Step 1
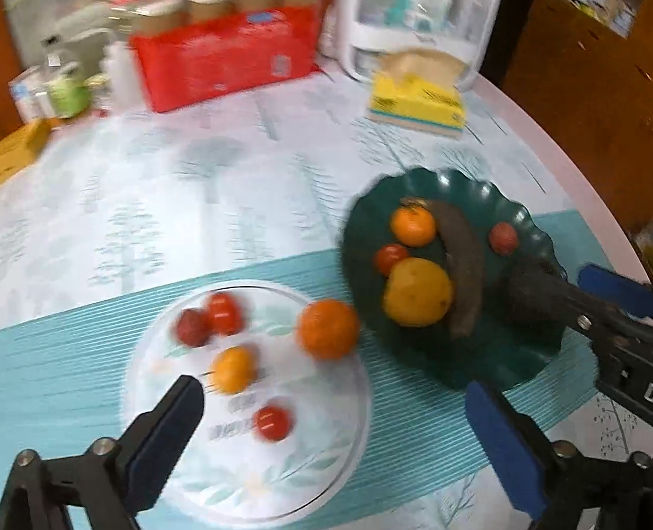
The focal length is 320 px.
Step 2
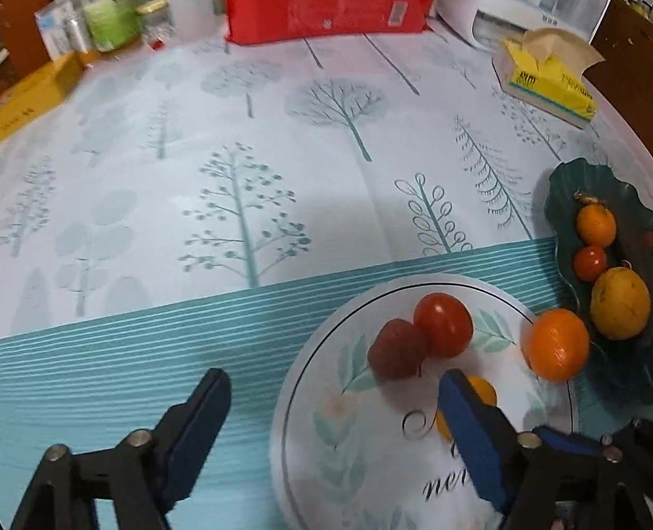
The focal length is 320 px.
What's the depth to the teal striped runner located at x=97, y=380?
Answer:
15.2 cm
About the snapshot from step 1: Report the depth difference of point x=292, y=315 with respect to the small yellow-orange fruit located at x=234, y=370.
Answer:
5.3 cm
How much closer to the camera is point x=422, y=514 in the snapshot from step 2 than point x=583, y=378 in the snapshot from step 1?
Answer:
10.7 cm
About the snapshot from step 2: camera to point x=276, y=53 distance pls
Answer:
31.5 cm
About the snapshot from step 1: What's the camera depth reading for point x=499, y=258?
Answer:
29.7 cm
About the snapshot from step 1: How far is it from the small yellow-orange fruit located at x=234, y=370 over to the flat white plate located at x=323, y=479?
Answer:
10.3 cm
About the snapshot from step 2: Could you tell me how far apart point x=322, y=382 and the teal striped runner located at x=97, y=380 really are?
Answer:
14.0 cm
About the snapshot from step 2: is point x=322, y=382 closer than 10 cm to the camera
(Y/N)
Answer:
N
